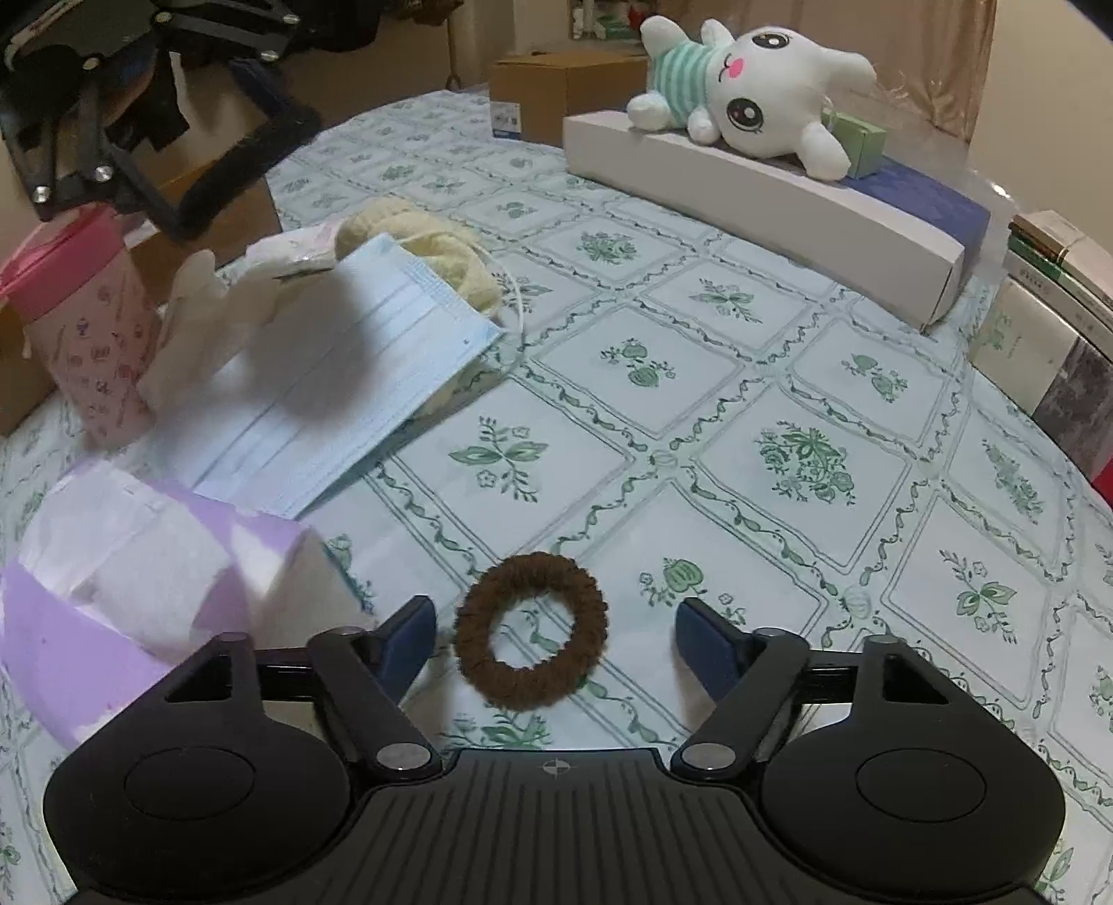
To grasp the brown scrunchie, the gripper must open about 4.7 centimetres.
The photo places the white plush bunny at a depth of 27.1 centimetres.
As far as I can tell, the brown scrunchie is 17.3 centimetres from the camera.
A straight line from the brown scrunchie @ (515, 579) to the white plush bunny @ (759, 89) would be 36.5 centimetres long.
